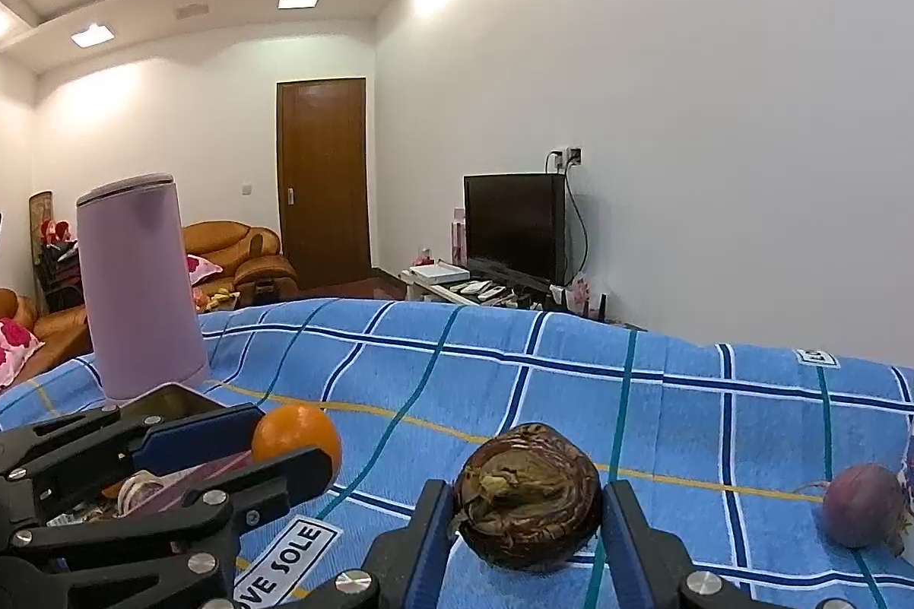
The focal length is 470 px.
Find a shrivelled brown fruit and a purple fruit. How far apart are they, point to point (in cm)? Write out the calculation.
Shrivelled brown fruit: pixel (528, 499), depth: about 11.1 cm
Purple fruit: pixel (862, 502), depth: about 19.2 cm
Difference in the image plane: about 18.1 cm
Depth difference = 19.2 - 11.1 = 8.1 cm
Distance = sqrt(difference in the image plane^2 + depth difference^2) = sqrt(18.1^2 + 8.1^2) = 19.8 cm
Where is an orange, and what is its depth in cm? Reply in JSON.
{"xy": [292, 426], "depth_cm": 15.3}
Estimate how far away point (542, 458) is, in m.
0.12
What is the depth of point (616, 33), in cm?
135.0
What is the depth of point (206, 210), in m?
3.28
